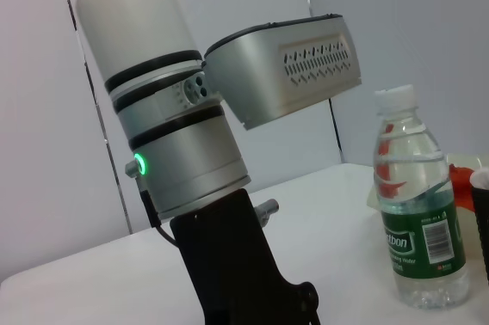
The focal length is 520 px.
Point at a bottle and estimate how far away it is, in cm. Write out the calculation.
Position in the image: (419, 211)
Opposite edges: (393, 88), (433, 308)
Size in pixels = sqrt((433 - 393)**2 + (308 - 88)**2) = 224 px
Actual size ~ 17.8 cm
Distance from the camera = focal length * actual size / size in pixels = 520 * 17.8 / 224 = 41.3 cm
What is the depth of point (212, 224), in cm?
30.8
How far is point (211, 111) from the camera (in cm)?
31.6
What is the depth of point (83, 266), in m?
0.733
